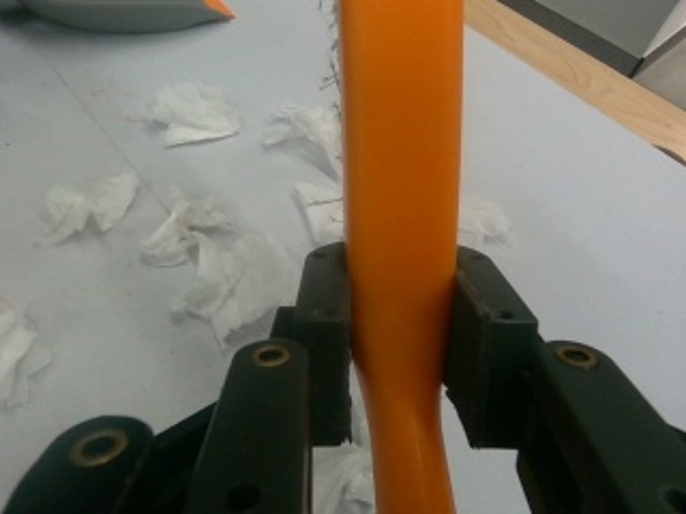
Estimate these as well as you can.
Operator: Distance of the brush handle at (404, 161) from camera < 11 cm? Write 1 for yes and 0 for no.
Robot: 1
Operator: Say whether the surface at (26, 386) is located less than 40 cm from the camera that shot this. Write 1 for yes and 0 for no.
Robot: 1
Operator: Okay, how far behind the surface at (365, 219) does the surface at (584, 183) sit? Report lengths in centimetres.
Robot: Roughly 21.3 cm
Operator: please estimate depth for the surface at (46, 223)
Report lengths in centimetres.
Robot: Roughly 25.2 cm
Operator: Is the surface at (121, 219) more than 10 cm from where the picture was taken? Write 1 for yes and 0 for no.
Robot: 1
